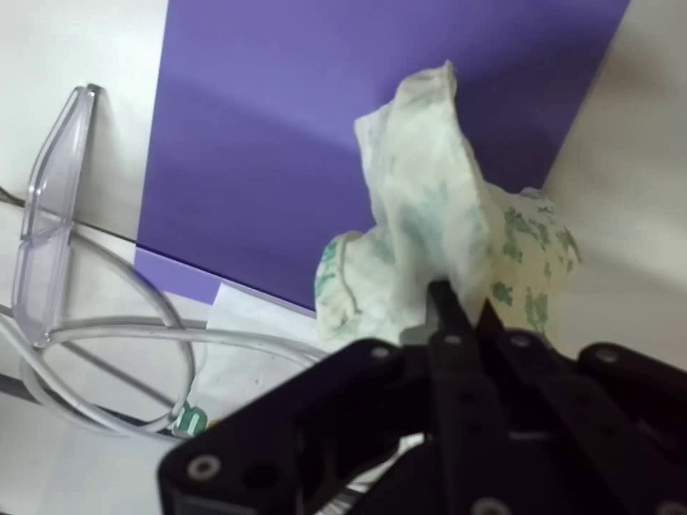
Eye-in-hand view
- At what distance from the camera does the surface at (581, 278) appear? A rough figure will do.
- 37 centimeters, roughly.
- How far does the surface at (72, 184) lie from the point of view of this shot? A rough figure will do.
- It's roughly 37 centimeters from the lens.
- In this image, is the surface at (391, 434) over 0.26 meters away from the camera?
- No
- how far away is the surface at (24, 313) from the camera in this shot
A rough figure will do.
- Approximately 37 centimeters.
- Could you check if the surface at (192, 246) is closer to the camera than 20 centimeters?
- No
